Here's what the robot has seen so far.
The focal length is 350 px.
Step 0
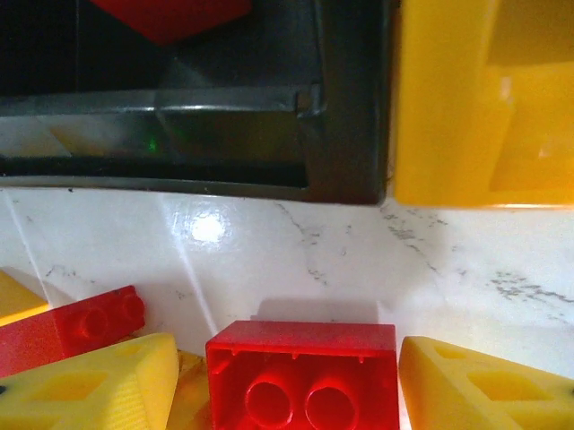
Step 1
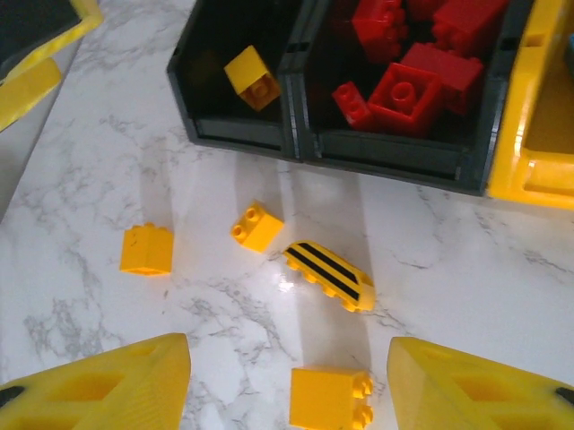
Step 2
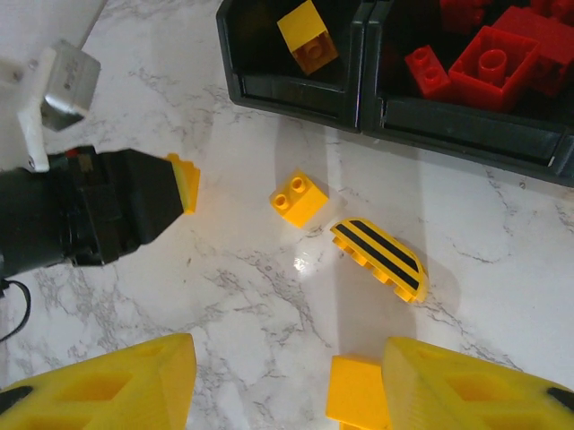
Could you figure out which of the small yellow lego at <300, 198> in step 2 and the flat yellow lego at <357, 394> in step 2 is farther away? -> the small yellow lego
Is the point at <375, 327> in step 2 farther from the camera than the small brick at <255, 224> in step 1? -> nope
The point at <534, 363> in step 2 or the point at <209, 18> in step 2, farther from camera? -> the point at <209, 18> in step 2
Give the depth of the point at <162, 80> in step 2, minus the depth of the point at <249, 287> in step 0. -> 283 millimeters
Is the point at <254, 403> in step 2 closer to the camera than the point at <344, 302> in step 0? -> nope
